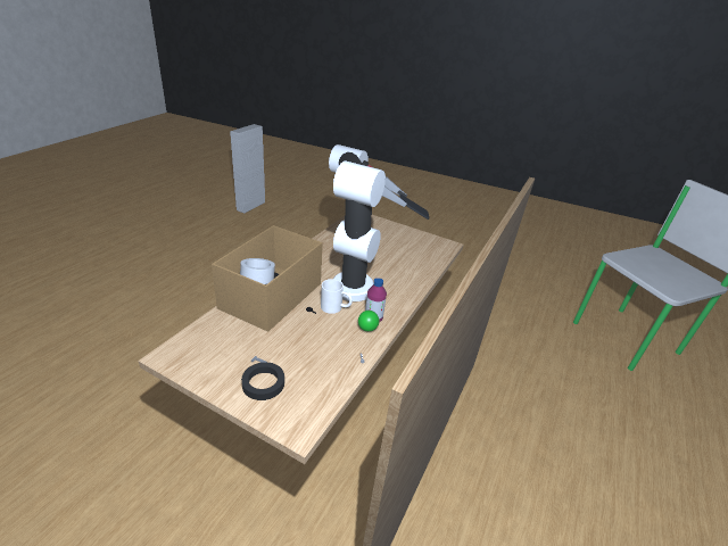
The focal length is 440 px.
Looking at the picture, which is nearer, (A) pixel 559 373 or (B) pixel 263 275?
(B) pixel 263 275

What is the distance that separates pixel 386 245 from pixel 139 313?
4.543 feet

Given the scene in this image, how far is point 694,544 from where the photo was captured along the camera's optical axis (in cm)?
154.7

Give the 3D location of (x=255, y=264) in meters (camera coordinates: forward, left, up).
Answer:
(1.370, 0.341, 0.027)

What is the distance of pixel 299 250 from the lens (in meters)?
1.511

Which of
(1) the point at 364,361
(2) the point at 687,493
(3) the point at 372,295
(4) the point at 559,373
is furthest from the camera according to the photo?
(4) the point at 559,373

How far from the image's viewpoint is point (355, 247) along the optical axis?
1374 mm

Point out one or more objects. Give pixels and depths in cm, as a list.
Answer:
- ball (367, 321): 131.9 cm
- bottle (377, 298): 134.3 cm
- mug (333, 298): 138.5 cm

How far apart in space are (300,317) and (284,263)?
0.272 metres

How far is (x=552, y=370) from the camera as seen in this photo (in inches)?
86.86

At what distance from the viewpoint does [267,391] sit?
43.44 inches

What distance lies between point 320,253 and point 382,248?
0.398 meters

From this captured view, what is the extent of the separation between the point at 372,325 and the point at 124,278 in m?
1.843

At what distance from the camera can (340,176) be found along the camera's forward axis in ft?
4.115

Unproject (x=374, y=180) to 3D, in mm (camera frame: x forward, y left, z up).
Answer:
(1229, -30, 261)

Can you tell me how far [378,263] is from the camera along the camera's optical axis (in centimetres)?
169.4

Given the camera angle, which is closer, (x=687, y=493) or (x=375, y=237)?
(x=375, y=237)

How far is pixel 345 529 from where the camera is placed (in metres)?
1.482
